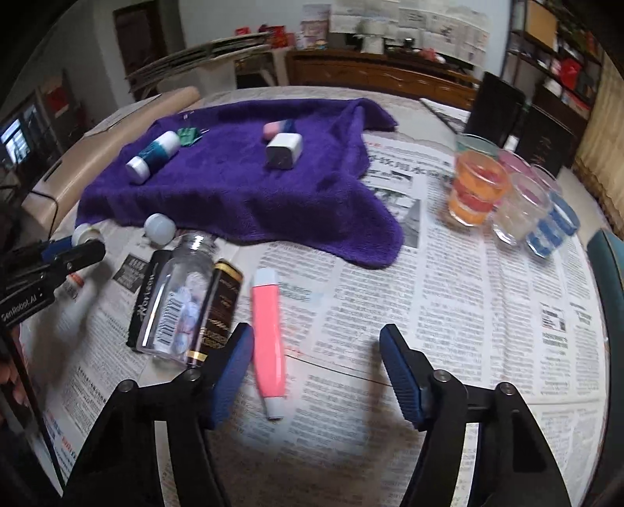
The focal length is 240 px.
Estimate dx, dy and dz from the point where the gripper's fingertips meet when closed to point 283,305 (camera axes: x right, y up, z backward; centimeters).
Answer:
(-2.1, 1.3, -1.2)

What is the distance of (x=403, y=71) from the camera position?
127.7cm

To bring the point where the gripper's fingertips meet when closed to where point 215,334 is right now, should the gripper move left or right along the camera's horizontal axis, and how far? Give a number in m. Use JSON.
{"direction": "left", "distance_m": 0.055}

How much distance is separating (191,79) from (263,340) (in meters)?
1.590

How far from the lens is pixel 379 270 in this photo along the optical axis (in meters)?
0.153

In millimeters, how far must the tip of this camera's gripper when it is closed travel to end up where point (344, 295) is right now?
29

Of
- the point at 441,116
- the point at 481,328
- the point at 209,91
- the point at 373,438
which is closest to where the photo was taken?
the point at 373,438

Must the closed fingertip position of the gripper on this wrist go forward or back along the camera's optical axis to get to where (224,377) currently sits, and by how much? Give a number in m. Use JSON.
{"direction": "back", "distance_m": 0.053}

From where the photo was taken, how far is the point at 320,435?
100 mm

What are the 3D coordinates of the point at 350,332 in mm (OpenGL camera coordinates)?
(19, -36, -131)

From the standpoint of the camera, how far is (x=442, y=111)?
1.089ft

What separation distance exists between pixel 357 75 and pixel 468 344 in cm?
203.0

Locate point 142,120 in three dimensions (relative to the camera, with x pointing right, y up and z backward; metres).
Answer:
(-0.366, 0.307, -0.333)

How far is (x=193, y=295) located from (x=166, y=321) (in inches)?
0.90

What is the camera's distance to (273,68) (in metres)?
1.451

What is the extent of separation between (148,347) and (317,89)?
51.1cm

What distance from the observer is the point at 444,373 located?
72 mm

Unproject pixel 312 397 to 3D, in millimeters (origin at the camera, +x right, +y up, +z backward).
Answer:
(-2, -67, -111)

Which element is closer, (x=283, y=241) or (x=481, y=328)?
(x=481, y=328)

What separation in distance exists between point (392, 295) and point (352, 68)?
200.3 cm

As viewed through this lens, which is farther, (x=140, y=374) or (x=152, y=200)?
(x=152, y=200)

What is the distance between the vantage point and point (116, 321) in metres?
0.133

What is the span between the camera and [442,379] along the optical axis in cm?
6.9

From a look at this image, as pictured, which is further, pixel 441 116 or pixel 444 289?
pixel 441 116

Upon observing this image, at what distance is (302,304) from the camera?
141 mm

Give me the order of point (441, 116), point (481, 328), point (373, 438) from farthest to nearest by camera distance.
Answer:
point (441, 116)
point (481, 328)
point (373, 438)

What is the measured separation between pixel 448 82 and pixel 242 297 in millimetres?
2061
